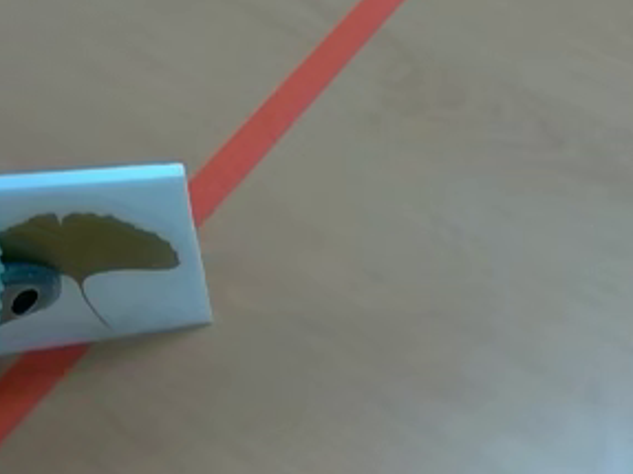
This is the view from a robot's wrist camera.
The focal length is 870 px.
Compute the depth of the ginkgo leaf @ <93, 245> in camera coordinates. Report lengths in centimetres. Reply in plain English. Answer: The camera is separated from the ginkgo leaf @ <93, 245> by 31.8 centimetres.
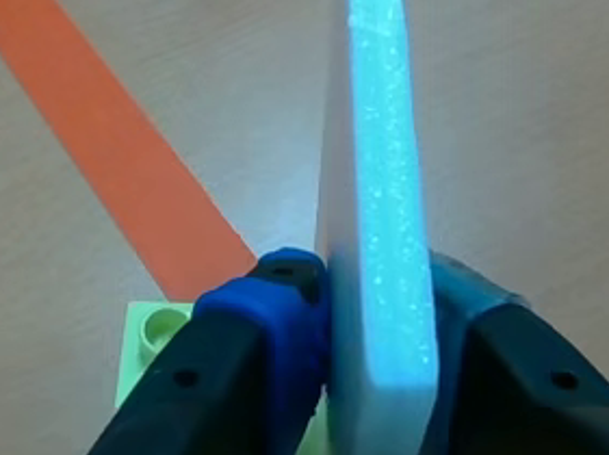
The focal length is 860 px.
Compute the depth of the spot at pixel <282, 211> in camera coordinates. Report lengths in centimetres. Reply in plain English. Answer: The camera is separated from the spot at pixel <282, 211> by 17.9 centimetres.
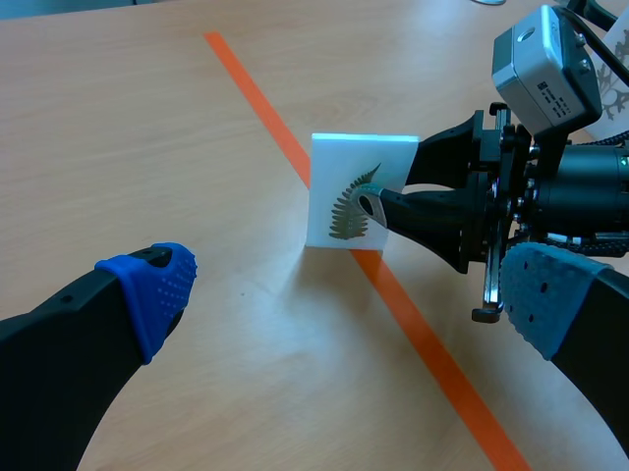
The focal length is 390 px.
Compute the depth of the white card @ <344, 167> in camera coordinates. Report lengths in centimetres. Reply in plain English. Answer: The camera is separated from the white card @ <344, 167> by 24.6 centimetres.
